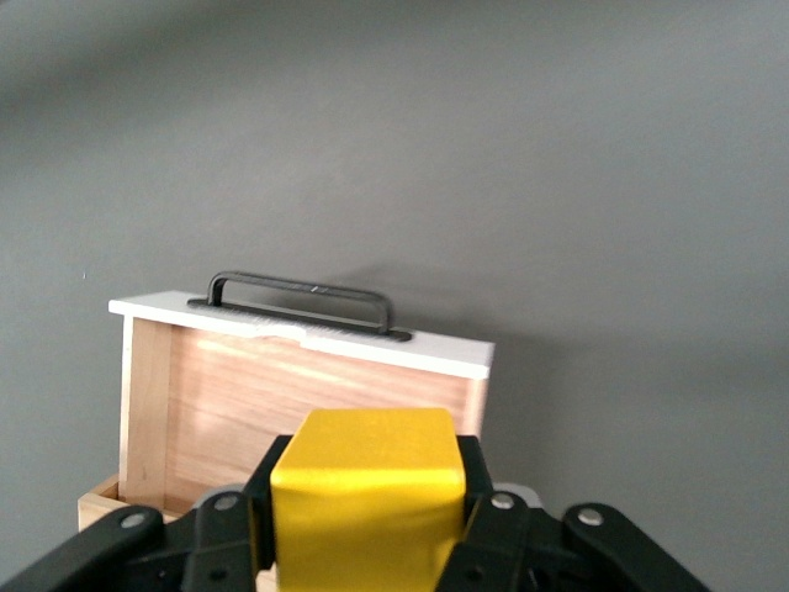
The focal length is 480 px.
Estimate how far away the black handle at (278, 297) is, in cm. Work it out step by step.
Physical span ≈ 16.4 cm
Opposite edges: (209, 286), (393, 317)
Span in pixels = √((393 - 209)² + (317 - 286)²) = 187 px
Depth = focal length · physical span / span in pixels = 480 · 16.4 / 187 = 42.1 cm
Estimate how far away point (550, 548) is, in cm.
10.4
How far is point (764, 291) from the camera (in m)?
0.441
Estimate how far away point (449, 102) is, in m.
0.468
